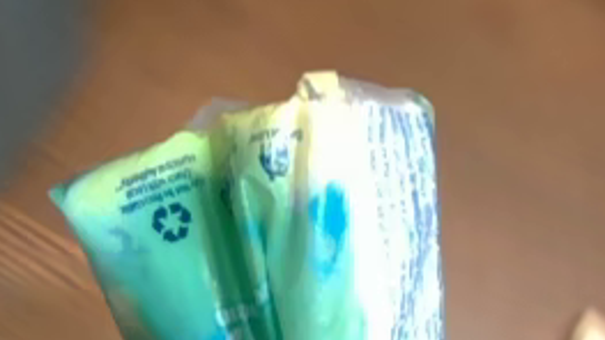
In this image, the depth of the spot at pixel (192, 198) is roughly 87 millimeters.
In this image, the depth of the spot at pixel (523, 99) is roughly 535 millimeters.
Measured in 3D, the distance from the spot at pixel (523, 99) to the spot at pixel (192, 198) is 482 millimeters.
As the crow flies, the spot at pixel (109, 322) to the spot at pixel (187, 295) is 365 millimeters.
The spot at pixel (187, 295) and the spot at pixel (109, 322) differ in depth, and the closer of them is the spot at pixel (187, 295).
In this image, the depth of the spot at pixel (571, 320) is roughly 484 millimeters.
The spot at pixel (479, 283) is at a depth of 481 millimeters.
